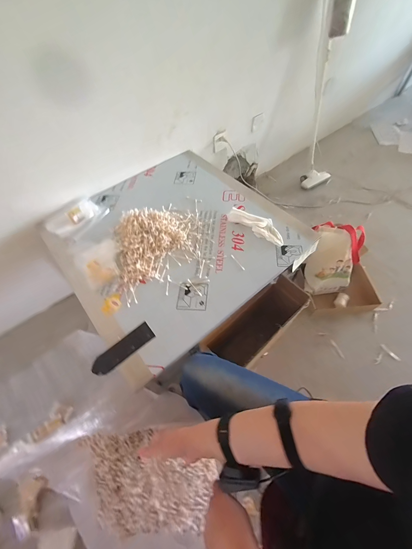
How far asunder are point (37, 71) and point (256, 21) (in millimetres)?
842

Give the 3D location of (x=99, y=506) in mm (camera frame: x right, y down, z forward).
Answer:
(-303, 659, 653)

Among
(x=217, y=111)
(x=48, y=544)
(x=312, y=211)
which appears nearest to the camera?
(x=48, y=544)

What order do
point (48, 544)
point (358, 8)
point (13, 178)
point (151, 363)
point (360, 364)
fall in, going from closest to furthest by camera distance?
point (151, 363) → point (48, 544) → point (13, 178) → point (360, 364) → point (358, 8)

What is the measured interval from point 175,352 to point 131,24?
114.2 cm

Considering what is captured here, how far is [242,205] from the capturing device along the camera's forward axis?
90.6cm

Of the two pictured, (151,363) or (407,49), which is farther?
(407,49)

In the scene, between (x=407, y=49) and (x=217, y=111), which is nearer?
(x=217, y=111)

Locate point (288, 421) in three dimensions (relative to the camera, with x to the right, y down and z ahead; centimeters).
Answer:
(12.6, 22.4, 35.0)

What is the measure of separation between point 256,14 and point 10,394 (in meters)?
1.826

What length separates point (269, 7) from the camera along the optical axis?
33.83 inches

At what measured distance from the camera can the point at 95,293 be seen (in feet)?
2.376

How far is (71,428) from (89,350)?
2.200 feet

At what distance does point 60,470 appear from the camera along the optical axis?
0.653 m

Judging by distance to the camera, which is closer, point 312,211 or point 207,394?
point 207,394

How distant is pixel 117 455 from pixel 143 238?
0.710m

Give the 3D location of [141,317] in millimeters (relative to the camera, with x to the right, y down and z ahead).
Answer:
(-192, 128, 681)

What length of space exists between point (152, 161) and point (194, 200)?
14.79 inches

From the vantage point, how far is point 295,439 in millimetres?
338

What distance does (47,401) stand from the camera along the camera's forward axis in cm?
95.8

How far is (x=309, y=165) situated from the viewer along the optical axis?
1.584 meters

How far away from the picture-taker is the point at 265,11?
2.850 ft

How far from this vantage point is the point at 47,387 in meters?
0.992
